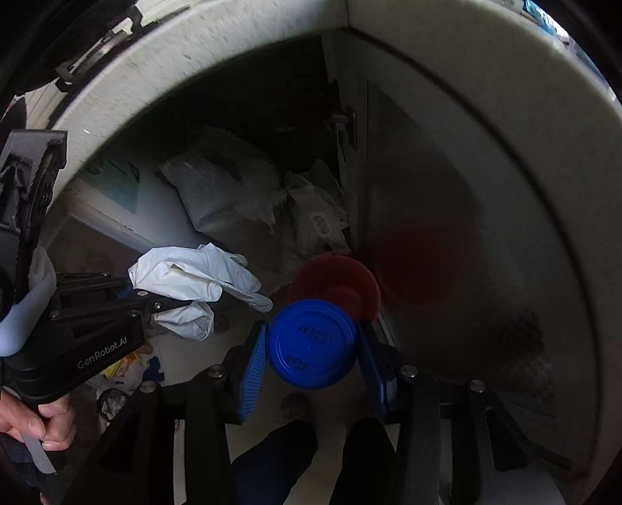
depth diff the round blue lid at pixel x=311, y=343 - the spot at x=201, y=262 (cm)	-7.6
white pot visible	0
